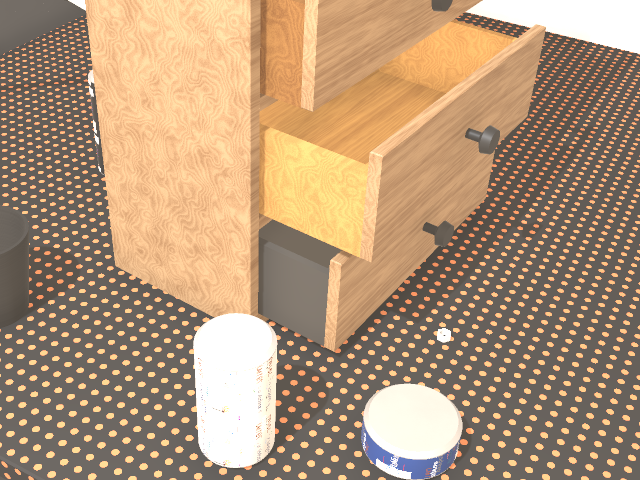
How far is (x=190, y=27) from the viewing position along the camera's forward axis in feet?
2.354

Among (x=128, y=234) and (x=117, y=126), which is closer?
(x=117, y=126)

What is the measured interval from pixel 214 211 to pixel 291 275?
0.094m

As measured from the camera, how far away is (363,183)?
71.9cm

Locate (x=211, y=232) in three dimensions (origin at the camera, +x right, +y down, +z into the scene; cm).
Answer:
(-10.2, -0.7, 83.0)

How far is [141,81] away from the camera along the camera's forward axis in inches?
30.85

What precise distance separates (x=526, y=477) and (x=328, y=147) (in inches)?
14.79

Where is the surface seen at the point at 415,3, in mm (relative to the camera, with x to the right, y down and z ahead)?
(86, -214, 794)

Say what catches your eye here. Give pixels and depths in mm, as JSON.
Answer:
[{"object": "can", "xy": [235, 389], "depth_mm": 681}]

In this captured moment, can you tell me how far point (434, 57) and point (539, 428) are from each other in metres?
0.438

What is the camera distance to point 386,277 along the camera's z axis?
2.898ft

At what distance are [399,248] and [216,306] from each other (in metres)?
0.193

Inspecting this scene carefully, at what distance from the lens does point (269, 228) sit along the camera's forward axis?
3.265 feet

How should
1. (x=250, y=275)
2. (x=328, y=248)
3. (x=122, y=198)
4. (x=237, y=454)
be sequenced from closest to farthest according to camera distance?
(x=237, y=454)
(x=250, y=275)
(x=122, y=198)
(x=328, y=248)

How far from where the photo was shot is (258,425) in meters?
0.716

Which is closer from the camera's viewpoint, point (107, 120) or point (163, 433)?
point (163, 433)

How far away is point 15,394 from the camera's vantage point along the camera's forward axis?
79.7 centimetres

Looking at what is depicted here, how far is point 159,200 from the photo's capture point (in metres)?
0.852
